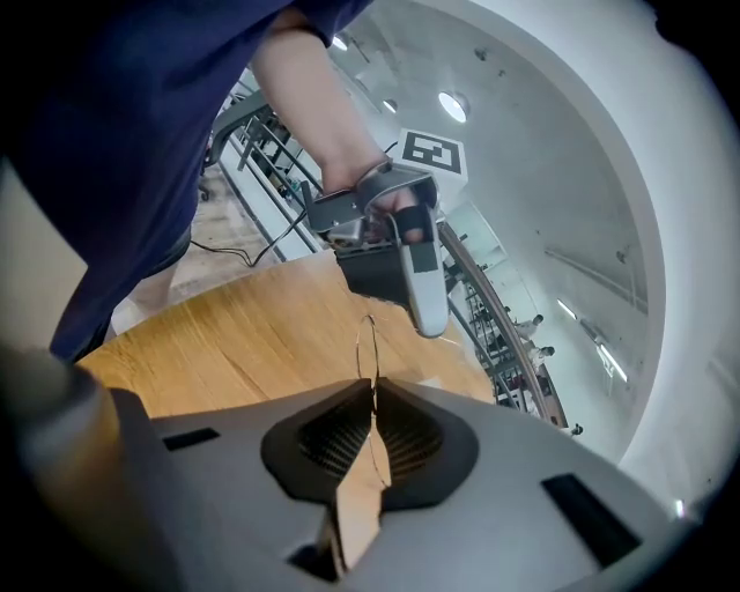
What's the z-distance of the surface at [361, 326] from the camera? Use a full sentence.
From the viewpoint of this photo, the surface at [361, 326] is 0.362 m away.

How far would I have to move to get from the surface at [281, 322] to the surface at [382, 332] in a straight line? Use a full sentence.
The segment joining the surface at [281, 322] and the surface at [382, 332] has a length of 0.226 m.

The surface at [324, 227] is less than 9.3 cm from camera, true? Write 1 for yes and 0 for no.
0

